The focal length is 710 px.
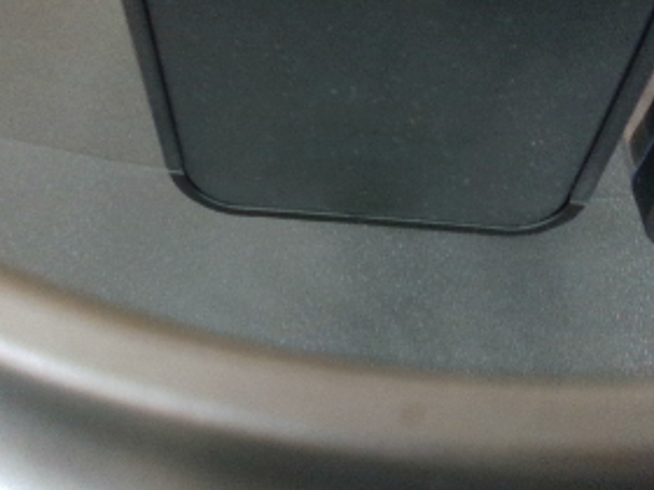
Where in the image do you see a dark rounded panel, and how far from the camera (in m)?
(379, 73), 0.167 m

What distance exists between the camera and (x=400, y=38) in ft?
0.520

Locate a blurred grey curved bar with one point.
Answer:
[218,400]

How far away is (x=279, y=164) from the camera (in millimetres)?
197

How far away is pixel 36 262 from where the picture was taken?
1.082 ft

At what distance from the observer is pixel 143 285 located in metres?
0.325

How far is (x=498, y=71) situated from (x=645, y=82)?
34mm

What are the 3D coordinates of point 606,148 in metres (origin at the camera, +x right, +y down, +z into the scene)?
(0.071, -0.025, 0.182)

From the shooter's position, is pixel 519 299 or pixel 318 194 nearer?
pixel 318 194

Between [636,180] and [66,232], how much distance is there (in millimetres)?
252

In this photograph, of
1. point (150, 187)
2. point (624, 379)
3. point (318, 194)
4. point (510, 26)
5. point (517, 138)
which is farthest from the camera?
point (150, 187)

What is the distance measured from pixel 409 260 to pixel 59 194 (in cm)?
17.5

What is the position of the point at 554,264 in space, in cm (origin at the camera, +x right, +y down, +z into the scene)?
(10.5, 0.9, 33.1)

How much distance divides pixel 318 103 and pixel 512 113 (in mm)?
47

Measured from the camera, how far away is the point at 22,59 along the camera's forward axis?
1.324ft

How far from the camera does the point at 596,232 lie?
0.346 m

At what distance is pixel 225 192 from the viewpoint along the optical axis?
0.210m

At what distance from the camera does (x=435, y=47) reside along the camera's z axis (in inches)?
6.28

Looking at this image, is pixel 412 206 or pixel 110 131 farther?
pixel 110 131
